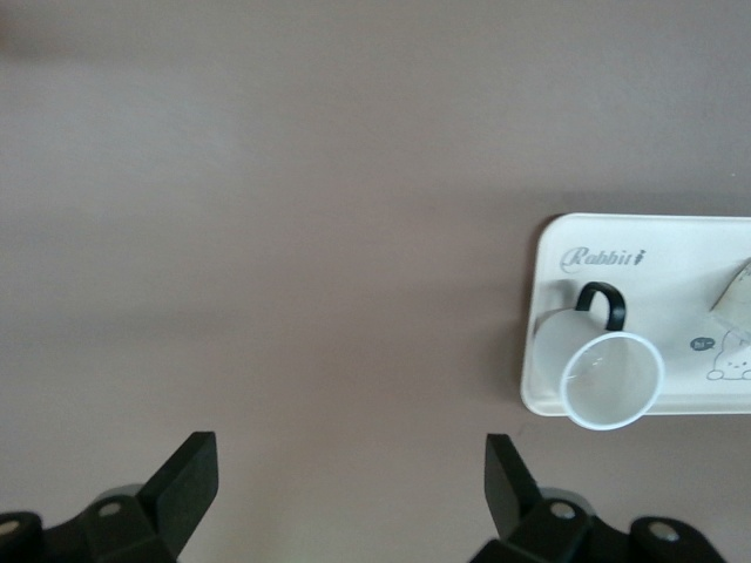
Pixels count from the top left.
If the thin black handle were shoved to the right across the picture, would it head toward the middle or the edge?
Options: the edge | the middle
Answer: the edge
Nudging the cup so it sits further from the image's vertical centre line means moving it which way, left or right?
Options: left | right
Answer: right
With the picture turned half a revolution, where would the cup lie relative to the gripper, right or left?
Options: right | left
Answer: left
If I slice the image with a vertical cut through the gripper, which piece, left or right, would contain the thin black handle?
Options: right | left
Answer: right
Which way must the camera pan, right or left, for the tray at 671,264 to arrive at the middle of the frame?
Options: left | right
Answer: right
